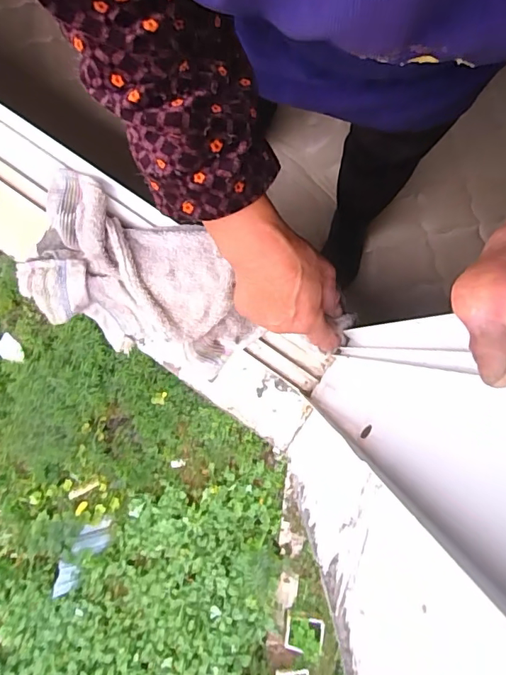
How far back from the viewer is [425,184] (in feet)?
3.465

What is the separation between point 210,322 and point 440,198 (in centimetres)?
77.9

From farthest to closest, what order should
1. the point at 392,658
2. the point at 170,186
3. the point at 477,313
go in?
1. the point at 170,186
2. the point at 392,658
3. the point at 477,313

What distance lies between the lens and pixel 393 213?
1.070 meters

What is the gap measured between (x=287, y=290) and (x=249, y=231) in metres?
0.060

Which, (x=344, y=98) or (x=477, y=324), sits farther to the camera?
(x=344, y=98)

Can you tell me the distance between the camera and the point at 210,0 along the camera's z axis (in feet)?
0.802

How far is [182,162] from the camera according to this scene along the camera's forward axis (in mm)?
322

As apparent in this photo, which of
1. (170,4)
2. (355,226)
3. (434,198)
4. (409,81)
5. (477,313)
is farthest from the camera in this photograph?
(434,198)

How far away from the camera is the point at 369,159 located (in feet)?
2.571

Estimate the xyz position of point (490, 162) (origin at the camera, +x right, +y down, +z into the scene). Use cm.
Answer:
(52.1, -39.0, 103.4)

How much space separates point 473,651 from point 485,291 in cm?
9.6

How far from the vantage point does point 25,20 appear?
1.099 metres

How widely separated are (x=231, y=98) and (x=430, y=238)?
817mm

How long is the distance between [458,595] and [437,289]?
948 mm

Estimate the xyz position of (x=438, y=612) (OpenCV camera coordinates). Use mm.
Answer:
(56, 81, 168)

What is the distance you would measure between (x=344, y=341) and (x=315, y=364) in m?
0.041

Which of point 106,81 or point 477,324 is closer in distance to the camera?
point 477,324

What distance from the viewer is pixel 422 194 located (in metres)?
1.055

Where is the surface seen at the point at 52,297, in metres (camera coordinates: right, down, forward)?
(-0.206, -0.045, 0.501)

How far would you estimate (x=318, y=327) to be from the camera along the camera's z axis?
43.1cm

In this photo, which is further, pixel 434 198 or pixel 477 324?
pixel 434 198

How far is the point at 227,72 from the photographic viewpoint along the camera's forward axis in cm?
32.3
